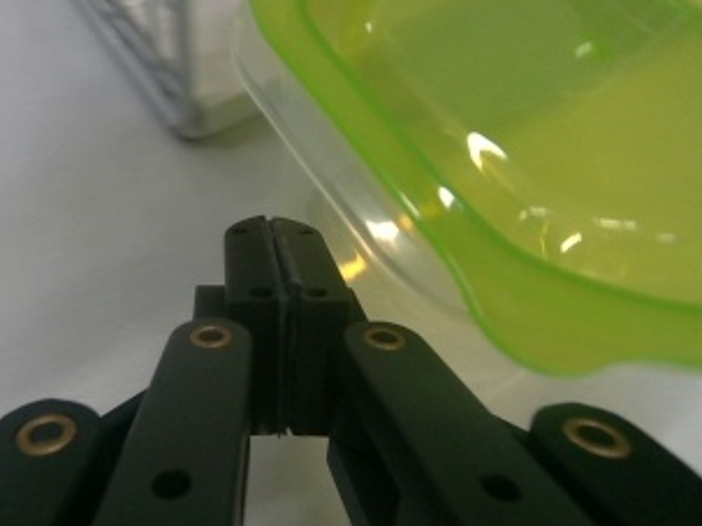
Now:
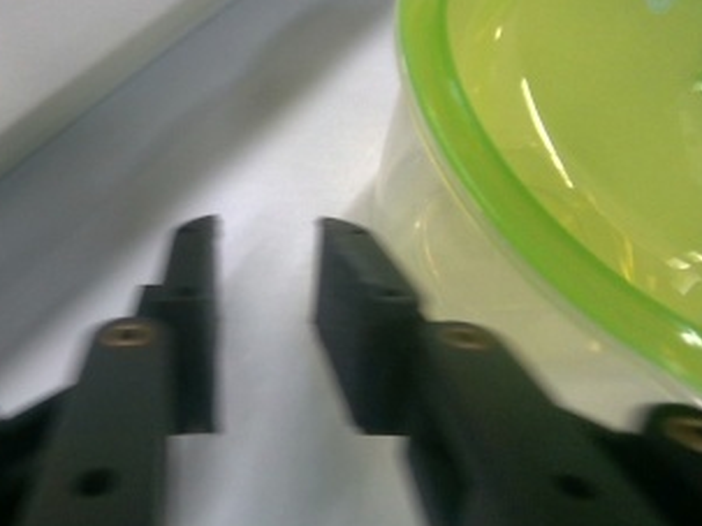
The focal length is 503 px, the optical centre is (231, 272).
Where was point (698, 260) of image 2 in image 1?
out of view
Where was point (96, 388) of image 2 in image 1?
on the gripper
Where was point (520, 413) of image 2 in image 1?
on the gripper
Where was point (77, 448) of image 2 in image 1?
on the gripper
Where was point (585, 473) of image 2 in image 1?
on the gripper
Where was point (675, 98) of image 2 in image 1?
out of view
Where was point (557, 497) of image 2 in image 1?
on the gripper
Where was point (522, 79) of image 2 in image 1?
out of view
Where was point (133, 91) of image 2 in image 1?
out of view
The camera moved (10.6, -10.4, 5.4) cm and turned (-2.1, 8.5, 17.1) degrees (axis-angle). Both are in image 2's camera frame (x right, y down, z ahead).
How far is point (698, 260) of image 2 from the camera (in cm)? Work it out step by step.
In image 1: out of view, so can't triangulate
Depth ≈ 13.3 cm
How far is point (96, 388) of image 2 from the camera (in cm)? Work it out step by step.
In image 1: it moves with the camera, so can't triangulate
Depth ≈ 6.5 cm
